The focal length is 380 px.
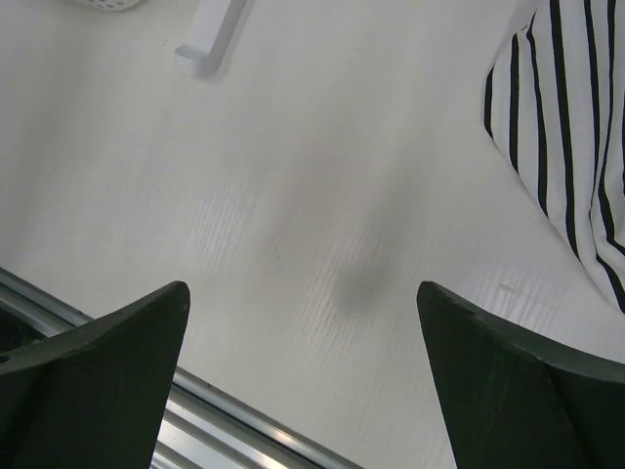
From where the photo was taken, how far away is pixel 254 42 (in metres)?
0.342

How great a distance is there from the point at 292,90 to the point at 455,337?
274mm

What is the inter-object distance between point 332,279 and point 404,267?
0.058 m

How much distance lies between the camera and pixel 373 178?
30.8 cm

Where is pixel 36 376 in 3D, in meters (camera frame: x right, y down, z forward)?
(-0.048, 0.024, 0.066)

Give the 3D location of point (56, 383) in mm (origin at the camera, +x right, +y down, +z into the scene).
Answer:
(-49, 28, 72)

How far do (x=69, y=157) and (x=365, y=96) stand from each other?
11.86 inches

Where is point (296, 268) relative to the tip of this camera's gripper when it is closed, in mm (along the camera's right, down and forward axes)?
(-10, 5, 170)

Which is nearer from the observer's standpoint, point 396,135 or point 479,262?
point 479,262

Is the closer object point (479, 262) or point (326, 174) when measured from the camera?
point (479, 262)

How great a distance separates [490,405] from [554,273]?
22.3 centimetres

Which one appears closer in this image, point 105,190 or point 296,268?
point 296,268

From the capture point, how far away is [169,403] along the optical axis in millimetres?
341

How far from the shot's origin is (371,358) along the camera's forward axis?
0.300 m

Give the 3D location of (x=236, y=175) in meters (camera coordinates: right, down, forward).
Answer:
(-0.067, -0.055, 0.338)

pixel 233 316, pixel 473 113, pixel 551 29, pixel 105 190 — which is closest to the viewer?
pixel 551 29

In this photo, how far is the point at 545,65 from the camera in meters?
0.248

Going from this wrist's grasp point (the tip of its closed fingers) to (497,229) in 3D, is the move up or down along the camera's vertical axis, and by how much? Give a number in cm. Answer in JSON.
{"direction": "up", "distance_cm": 2.7}

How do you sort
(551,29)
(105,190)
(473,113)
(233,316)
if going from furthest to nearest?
(105,190)
(233,316)
(473,113)
(551,29)

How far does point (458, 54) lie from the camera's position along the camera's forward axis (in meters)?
0.297

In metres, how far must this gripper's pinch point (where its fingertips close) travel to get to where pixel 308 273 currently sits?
0.168

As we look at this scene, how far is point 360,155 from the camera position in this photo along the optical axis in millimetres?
312

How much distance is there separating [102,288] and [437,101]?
0.345m

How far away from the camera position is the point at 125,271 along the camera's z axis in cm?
36.1

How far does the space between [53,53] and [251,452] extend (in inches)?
17.44

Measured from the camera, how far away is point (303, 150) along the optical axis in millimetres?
324

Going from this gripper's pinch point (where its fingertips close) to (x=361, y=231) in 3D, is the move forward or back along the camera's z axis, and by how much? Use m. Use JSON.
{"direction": "forward", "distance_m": 0.159}
